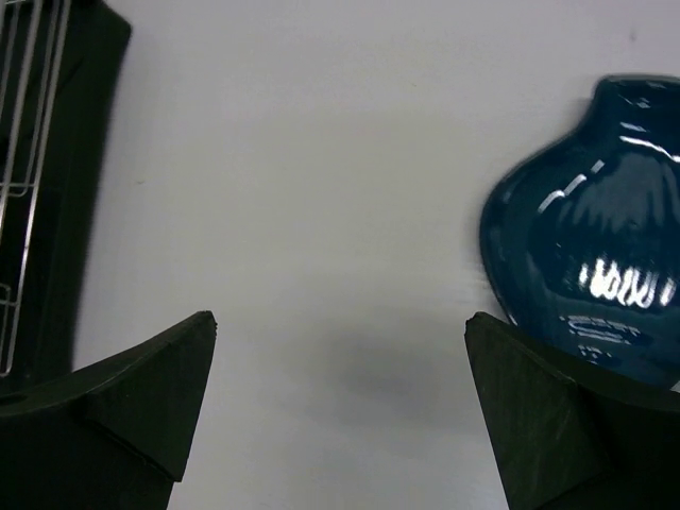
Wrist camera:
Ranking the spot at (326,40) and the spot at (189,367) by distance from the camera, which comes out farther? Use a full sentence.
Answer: In terms of distance to the camera, between the spot at (326,40) and the spot at (189,367) the larger belongs to the spot at (326,40).
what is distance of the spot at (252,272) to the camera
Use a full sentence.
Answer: From the viewpoint of this photo, the spot at (252,272) is 34.7 cm away.
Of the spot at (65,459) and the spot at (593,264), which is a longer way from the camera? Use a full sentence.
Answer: When the spot at (65,459) and the spot at (593,264) are compared by camera distance, the farther is the spot at (593,264).
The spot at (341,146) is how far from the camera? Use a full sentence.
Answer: From the lens, the spot at (341,146) is about 33.2 cm away.
